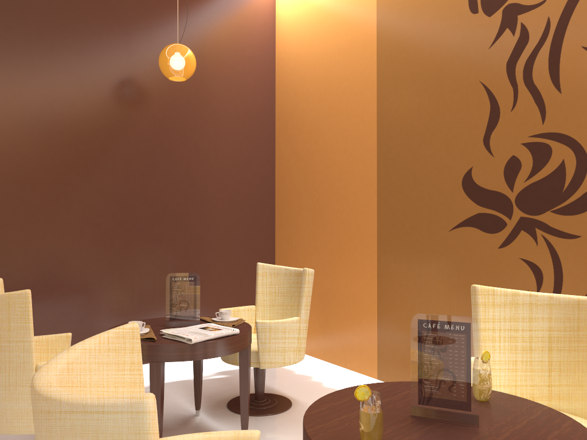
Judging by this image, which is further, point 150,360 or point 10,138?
point 10,138

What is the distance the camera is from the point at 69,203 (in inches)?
161

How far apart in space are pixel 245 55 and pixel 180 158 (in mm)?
1295

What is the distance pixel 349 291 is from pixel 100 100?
264 centimetres

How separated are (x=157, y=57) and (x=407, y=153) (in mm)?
2426

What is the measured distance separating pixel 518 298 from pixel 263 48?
378 centimetres

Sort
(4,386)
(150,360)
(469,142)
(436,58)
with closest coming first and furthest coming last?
(4,386) < (150,360) < (469,142) < (436,58)

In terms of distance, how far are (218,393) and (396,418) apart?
2.63 metres

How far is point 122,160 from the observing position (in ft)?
14.4

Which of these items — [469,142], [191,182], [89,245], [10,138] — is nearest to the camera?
[469,142]

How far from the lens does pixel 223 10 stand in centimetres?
499

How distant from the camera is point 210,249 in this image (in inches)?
192

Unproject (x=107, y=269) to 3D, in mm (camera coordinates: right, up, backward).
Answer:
(-1567, -418, -4281)

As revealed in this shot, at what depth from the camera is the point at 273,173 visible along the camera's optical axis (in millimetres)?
5290

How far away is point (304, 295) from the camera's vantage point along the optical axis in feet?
11.6

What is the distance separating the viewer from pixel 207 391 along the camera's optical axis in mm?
4046

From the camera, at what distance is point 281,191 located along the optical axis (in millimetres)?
5209

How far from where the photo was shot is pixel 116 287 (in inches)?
170

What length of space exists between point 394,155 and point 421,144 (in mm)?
273

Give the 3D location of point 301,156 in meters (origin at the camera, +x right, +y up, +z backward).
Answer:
(0.08, 0.62, -4.91)

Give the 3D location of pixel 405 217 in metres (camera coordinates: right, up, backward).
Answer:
(0.84, 0.02, -3.79)

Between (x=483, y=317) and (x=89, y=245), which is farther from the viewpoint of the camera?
(x=89, y=245)

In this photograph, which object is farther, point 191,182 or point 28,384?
point 191,182
